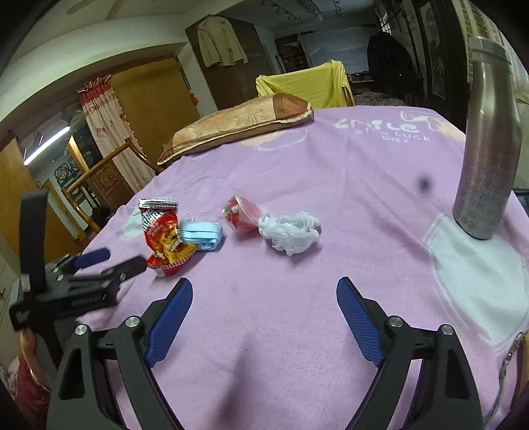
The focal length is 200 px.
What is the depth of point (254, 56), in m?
2.193
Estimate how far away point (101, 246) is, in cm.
39.1
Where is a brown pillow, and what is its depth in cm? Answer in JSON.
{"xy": [267, 114], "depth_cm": 57.7}
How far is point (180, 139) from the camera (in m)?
0.671
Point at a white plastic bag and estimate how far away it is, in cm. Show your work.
Pixel: (293, 235)
Opposite edges: (261, 235), (318, 232)
Size in the image = √((318 − 261)² + (235 − 232)²) = 57 px
Actual size ≈ 6.0 cm
Depth = focal length × actual size / size in the image = 200 × 6.0 / 57 = 21.1 cm
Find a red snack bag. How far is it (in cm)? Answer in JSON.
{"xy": [171, 253], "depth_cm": 23.7}
